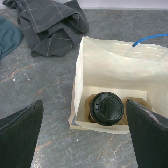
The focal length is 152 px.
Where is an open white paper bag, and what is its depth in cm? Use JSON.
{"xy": [145, 73], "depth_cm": 39.6}
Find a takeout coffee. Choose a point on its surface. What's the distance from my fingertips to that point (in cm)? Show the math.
Where the fingertips would meet: at (84, 103), depth ≈ 14.9 cm
Takeout coffee: at (106, 108), depth ≈ 38.2 cm
Ahead = object depth - fingertip depth = 38.2 - 14.9 = 23.3 cm
Right of the fingertips ≈ 5.5 cm
Down from the fingertips ≈ 4.2 cm
Distance = sqrt(ahead^2 + right^2 + down^2) = sqrt(23.3^2 + 5.5^2 + 4.2^2) = 24.3 cm
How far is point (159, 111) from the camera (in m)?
0.440
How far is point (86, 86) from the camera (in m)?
0.523
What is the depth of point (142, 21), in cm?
69.8
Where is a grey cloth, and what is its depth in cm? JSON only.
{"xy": [47, 24], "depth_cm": 51.7}
